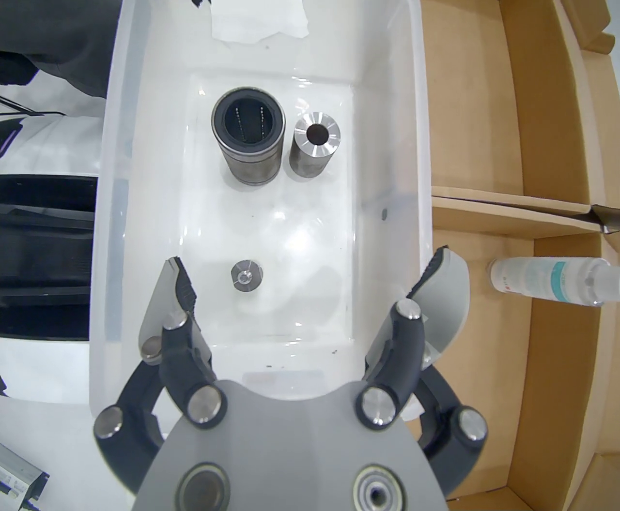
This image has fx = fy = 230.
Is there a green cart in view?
nope
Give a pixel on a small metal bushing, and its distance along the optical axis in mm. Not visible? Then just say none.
x=246, y=278, 173mm
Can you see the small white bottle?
yep
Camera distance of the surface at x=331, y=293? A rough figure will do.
Around 233mm.
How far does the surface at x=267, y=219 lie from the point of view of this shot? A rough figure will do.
Somewhere near 227mm.
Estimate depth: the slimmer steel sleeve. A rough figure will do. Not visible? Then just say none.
About 183mm from the camera.
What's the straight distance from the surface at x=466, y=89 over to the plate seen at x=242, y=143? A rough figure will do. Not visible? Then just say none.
none
